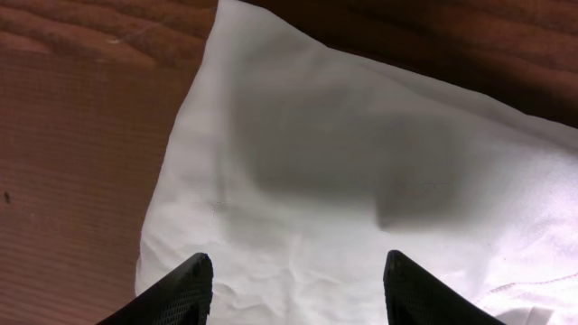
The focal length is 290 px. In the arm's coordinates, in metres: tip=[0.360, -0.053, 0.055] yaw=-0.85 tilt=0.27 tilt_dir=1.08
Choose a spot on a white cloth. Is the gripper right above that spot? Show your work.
White cloth: pixel (341, 161)
Spot straight below the gripper: (299, 210)
Error right in the picture ≈ 0.020 m
Error up in the picture ≈ 0.025 m
Picture right, in the arm's axes = (cos(yaw), sin(yaw)) = (cos(-0.85), sin(-0.85)) = (0.660, -0.751)
Picture up, in the arm's axes = (-sin(yaw), cos(yaw)) = (0.751, 0.660)
Move = error right × picture right + error up × picture up = 0.020 × (0.660, -0.751) + 0.025 × (0.751, 0.660) = (0.032, 0.001) m
New position = tip + move = (0.360, -0.053) + (0.032, 0.001) = (0.392, -0.052) m
Distance to move = √(0.032² + 0.001²) = 0.032 m
Lined up (within 0.02 m)? 0.032 ≥ 0.02, so no
